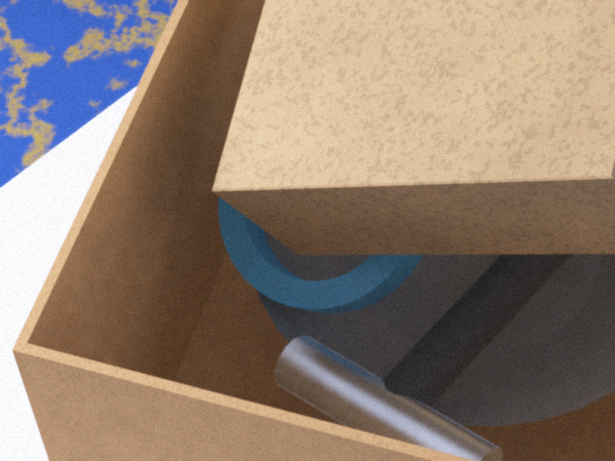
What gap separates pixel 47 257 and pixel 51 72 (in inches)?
49.58

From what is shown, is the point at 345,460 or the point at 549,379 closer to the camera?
the point at 345,460

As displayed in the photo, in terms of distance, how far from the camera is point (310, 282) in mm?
819

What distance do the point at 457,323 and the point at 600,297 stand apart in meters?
0.103

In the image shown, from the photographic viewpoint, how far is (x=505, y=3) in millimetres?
700

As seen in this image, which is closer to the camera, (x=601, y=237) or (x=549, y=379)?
(x=601, y=237)

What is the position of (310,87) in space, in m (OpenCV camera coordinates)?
(0.001, -0.061, 0.740)

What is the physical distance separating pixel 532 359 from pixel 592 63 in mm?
219

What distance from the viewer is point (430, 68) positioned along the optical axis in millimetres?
707

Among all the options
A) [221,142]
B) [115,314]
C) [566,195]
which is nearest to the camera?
[566,195]

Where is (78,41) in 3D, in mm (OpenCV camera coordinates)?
(-298, -245, 2243)

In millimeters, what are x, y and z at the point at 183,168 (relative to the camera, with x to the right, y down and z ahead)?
(-62, -31, 856)

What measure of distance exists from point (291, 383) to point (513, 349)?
0.405ft

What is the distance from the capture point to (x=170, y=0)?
7.479 feet

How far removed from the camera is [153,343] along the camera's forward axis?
2.878ft

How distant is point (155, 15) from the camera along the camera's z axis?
7.430 feet

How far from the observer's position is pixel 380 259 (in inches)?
31.82

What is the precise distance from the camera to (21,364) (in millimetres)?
702

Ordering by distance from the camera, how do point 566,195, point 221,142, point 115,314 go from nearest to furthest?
1. point 566,195
2. point 115,314
3. point 221,142

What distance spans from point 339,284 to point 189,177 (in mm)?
107

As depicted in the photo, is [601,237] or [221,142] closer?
[601,237]

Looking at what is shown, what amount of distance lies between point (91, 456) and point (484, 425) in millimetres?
185

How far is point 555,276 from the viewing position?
87.2cm
